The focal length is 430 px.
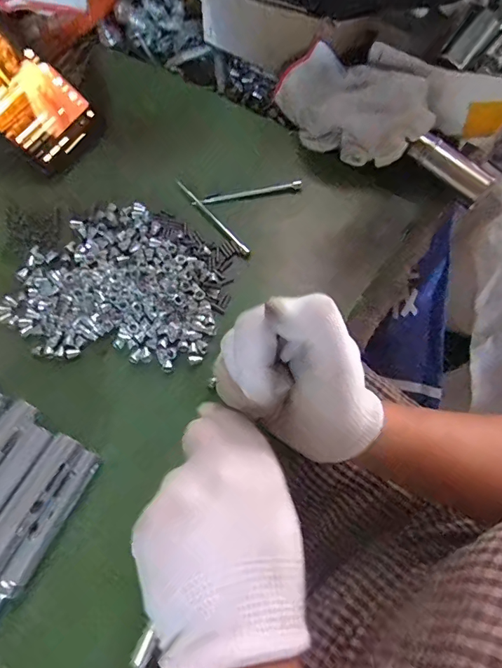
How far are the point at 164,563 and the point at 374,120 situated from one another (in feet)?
1.06

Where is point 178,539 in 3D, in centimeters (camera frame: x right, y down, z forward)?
(-3.3, 9.4, 19.8)

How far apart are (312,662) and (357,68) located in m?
0.45

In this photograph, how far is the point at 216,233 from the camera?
1.125 feet

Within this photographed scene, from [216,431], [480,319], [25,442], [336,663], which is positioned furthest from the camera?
[480,319]

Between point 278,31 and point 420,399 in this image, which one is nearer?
point 278,31

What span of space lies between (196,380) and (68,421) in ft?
0.29

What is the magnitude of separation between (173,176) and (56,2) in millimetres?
155

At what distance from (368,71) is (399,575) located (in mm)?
391

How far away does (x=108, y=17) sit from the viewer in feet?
1.38

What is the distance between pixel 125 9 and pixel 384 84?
26.9cm

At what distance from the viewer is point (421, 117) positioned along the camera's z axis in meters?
0.33

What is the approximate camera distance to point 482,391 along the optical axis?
57.3 centimetres

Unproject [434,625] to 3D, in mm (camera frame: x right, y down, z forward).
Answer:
(95, 151, 224)

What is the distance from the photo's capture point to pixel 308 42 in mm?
346

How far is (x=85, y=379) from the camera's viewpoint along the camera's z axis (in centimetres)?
30.4

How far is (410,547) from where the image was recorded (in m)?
0.36

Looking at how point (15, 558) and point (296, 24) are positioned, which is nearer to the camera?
point (15, 558)

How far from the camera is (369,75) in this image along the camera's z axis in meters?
0.33

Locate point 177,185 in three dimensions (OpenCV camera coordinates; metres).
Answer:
(-0.061, -0.122, 0.357)

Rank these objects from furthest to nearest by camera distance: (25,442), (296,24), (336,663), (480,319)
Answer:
(480,319), (296,24), (336,663), (25,442)

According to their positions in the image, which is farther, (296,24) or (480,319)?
(480,319)

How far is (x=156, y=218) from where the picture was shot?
345 millimetres
